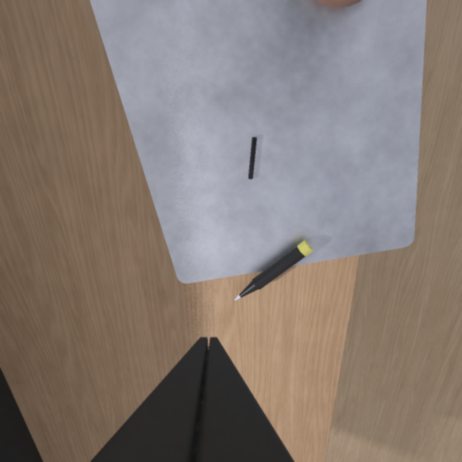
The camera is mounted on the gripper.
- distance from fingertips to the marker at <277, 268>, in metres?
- It's 0.280 m.
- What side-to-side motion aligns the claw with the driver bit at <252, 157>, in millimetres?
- From here, 35 mm right.
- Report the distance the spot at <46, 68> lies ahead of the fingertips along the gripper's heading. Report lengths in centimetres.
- About 27.0 cm.
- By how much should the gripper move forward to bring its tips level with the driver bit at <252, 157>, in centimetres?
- Approximately 26.2 cm.
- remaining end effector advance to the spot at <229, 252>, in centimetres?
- Something like 26.6 cm.
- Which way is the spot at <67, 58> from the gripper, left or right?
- Going by the photo, left.
